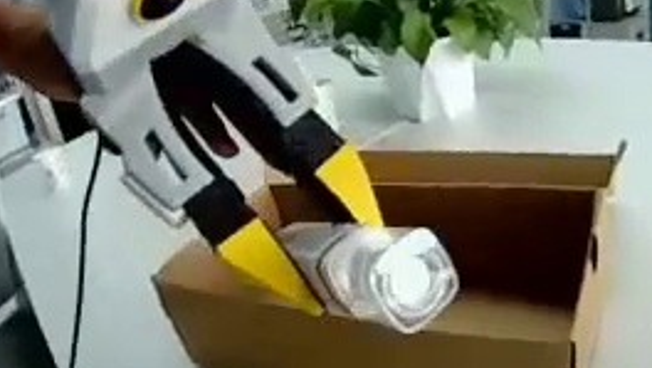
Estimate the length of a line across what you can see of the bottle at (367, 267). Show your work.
Physical size ≈ 3.2 cm
Edges: (364, 322), (370, 226)
Apparent size = √((370 − 364)² + (322 − 226)²) = 96 px
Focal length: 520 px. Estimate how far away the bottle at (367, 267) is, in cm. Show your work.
Depth = focal length × physical size ÷ apparent size = 520 × 3.2 ÷ 96 = 17.3 cm
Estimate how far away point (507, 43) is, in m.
0.768
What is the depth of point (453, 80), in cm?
77.8
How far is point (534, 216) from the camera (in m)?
0.357
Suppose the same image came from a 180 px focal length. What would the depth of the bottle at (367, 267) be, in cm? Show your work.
Depth = focal length × physical size ÷ apparent size = 180 × 3.2 ÷ 96 = 6.0 cm
